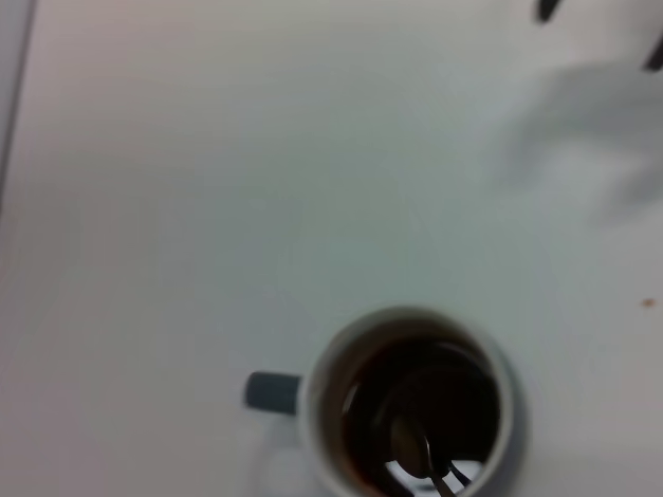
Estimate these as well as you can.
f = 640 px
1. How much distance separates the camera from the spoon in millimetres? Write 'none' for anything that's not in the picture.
314 millimeters
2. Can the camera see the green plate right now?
nope
